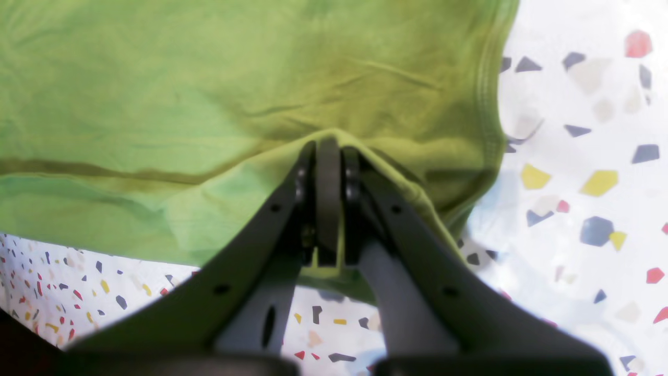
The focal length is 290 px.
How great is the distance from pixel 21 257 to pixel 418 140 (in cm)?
44.6

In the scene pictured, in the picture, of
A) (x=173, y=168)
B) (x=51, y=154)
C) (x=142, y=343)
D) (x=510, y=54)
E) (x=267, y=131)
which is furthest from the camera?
(x=51, y=154)

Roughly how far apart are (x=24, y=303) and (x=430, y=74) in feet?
1.648

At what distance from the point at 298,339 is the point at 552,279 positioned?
16.4 centimetres

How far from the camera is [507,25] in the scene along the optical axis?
0.126m

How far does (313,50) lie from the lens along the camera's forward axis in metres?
0.147

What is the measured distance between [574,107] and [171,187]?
0.752 feet

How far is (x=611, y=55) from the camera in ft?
0.382

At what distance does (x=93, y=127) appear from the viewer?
0.207 metres

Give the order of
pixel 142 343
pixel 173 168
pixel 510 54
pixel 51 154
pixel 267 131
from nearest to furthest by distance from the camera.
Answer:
pixel 142 343 < pixel 510 54 < pixel 267 131 < pixel 173 168 < pixel 51 154

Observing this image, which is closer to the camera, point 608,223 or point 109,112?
point 608,223

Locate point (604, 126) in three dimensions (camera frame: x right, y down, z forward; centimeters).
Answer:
(11.7, -2.7, 12.3)

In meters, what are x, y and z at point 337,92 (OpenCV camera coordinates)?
(0.002, -0.050, 0.148)

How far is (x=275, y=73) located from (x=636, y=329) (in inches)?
8.76

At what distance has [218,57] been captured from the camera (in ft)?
0.535

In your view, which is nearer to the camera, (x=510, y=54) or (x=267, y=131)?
(x=510, y=54)

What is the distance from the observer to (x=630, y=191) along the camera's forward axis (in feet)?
0.409

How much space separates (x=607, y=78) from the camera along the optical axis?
4.67 inches

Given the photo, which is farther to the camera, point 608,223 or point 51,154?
point 51,154

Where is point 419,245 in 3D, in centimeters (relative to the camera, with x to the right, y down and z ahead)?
(2.1, 1.4, 7.0)

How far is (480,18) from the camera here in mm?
129

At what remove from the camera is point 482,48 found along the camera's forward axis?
0.130 m

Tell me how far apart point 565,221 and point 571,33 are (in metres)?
0.084
